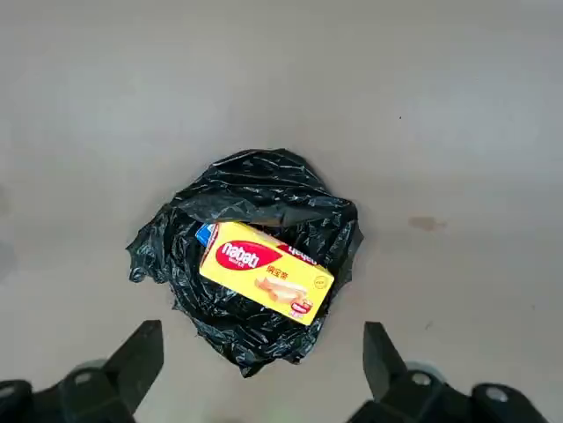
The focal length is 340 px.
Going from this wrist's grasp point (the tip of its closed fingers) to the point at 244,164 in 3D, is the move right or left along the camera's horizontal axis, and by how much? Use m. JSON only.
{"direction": "left", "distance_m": 0.056}

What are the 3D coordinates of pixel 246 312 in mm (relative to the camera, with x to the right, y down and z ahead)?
(-69, 182, 647)

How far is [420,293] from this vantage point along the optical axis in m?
0.652

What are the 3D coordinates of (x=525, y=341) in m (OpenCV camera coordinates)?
(0.484, 0.249, 0.675)

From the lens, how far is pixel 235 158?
1.869 feet

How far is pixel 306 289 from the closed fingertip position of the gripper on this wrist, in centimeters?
40.5

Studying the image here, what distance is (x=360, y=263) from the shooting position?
639mm

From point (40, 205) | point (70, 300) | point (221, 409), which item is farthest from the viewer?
point (221, 409)

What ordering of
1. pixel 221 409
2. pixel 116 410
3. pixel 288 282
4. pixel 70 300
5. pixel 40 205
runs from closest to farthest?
1. pixel 116 410
2. pixel 288 282
3. pixel 40 205
4. pixel 70 300
5. pixel 221 409

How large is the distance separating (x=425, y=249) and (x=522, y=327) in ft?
0.865

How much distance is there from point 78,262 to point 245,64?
46.9 centimetres

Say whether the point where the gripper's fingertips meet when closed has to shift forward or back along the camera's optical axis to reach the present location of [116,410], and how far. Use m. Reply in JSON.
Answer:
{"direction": "back", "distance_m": 0.080}

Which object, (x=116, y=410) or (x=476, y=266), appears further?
(x=476, y=266)

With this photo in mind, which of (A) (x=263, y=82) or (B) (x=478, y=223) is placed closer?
(A) (x=263, y=82)

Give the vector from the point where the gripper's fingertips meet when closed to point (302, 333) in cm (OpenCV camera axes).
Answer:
(4.2, 15.7, 44.9)

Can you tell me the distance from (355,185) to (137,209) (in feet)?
1.288

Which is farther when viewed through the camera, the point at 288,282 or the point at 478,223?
the point at 478,223

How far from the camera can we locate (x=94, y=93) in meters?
0.567

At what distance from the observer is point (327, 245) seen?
61.2 centimetres

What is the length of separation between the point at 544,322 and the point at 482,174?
33.0 cm

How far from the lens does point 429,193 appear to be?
61.3 cm

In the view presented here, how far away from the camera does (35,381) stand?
68.5 cm

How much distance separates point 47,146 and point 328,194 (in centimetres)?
49.1

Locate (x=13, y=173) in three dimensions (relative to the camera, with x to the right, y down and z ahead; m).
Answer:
(-0.474, -0.076, 0.595)

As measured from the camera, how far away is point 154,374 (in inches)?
5.21

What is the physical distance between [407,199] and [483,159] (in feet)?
0.491

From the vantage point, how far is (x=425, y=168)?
0.604m
